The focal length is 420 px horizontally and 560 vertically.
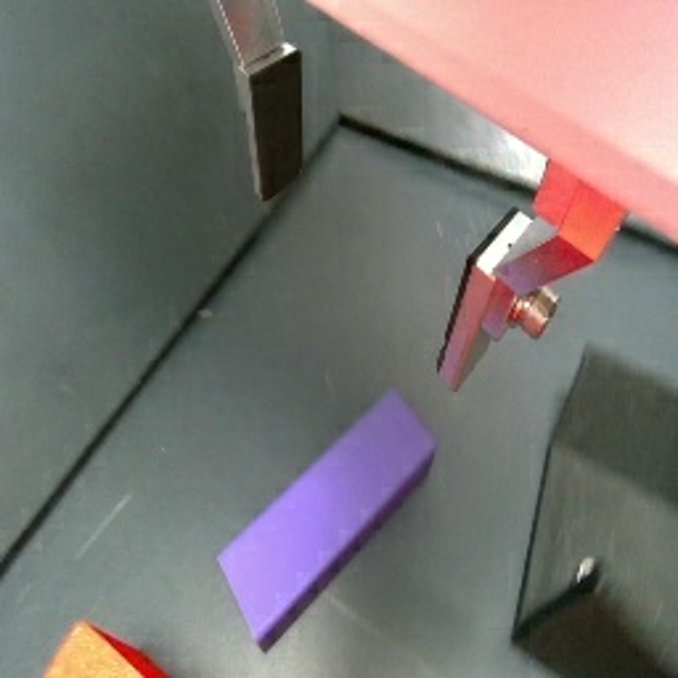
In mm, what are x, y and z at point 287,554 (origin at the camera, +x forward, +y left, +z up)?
(173, 18, -67)

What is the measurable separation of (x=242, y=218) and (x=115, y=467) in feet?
0.456

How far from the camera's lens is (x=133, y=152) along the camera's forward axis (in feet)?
0.772

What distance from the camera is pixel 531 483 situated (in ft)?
0.677

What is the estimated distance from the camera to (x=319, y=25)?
33.6 centimetres

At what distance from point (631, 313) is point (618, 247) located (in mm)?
46

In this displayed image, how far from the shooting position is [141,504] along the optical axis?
8.07 inches

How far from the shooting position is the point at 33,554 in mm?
194

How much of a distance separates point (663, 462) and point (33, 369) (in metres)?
0.301

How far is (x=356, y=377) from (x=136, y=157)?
0.157m

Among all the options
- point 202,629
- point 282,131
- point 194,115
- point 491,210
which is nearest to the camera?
point 282,131

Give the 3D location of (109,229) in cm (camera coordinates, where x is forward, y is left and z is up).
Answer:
(22.5, 12.1, 4.6)

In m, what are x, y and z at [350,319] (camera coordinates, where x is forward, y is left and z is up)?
(0.257, -0.012, 0.011)

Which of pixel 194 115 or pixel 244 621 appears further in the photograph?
pixel 194 115

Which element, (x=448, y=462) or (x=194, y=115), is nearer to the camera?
(x=448, y=462)

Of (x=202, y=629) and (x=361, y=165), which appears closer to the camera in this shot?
(x=202, y=629)

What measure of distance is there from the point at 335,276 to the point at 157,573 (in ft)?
0.535

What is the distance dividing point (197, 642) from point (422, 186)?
264 millimetres

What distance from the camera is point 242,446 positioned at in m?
0.219

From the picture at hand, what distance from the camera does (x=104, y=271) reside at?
0.728 ft

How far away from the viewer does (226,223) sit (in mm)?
271

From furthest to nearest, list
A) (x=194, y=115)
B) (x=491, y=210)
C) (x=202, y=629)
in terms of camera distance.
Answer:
(x=491, y=210) → (x=194, y=115) → (x=202, y=629)

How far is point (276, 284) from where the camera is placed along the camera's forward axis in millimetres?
272
